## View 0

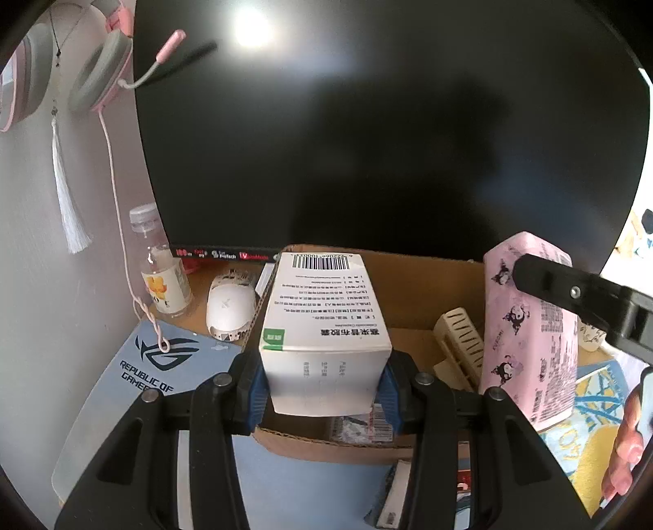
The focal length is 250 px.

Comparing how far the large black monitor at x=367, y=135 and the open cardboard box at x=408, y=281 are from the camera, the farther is the open cardboard box.
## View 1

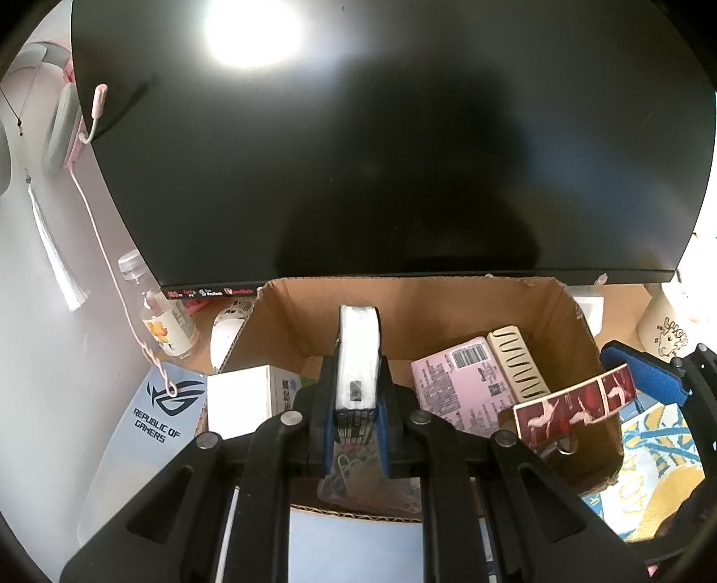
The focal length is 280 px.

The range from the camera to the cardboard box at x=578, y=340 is 14.2 centimeters.
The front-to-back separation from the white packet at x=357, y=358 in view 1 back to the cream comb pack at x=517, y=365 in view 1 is 8.3 centimeters.
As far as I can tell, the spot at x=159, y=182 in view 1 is 15.6 centimeters from the camera.
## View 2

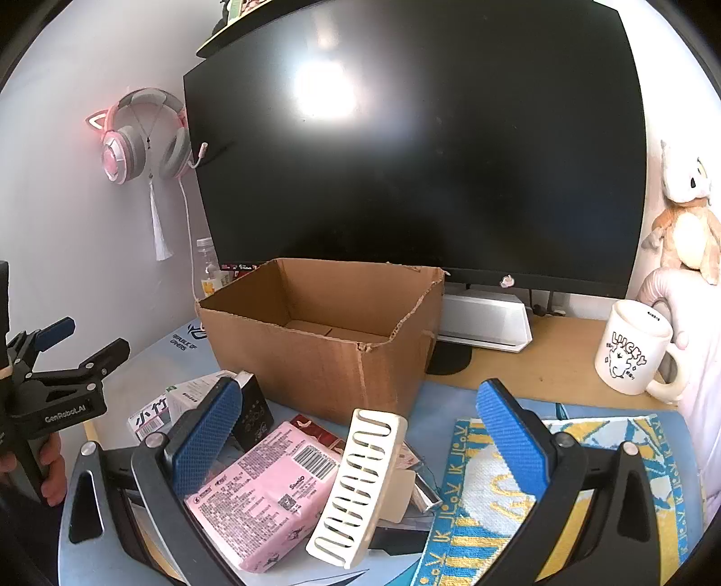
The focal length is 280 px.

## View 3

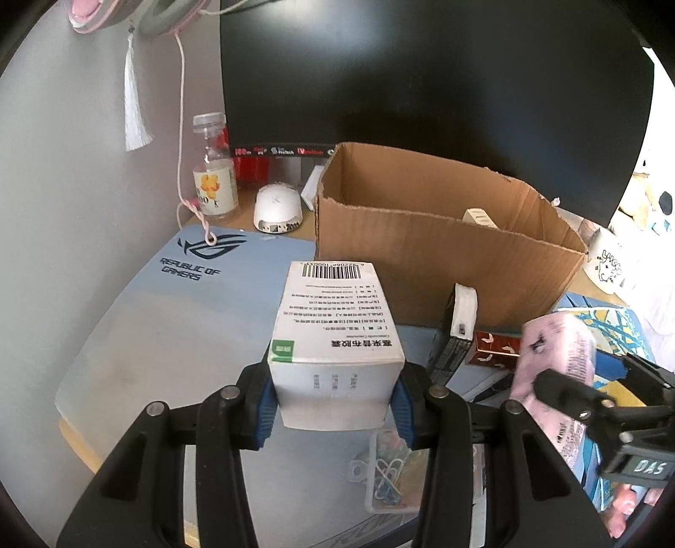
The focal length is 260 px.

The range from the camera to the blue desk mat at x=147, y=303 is 21.1 centimeters.
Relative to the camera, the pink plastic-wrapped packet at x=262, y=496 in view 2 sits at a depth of 13.5 centimeters.
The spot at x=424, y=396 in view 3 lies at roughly 7.5 centimeters from the camera.
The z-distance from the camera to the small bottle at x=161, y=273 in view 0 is 24.1 centimeters.
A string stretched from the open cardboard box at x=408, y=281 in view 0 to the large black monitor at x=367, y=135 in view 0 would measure 13.7 centimeters.
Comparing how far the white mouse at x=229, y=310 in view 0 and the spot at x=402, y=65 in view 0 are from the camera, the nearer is the spot at x=402, y=65 in view 0.
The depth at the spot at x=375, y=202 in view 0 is 19.4 centimeters.
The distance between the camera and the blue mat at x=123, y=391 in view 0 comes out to 18.3 centimeters.
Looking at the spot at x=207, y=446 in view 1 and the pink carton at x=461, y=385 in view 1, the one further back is the pink carton at x=461, y=385 in view 1.
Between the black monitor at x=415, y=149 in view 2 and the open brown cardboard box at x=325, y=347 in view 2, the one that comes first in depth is the open brown cardboard box.
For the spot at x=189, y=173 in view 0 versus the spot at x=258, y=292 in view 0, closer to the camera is the spot at x=189, y=173 in view 0.
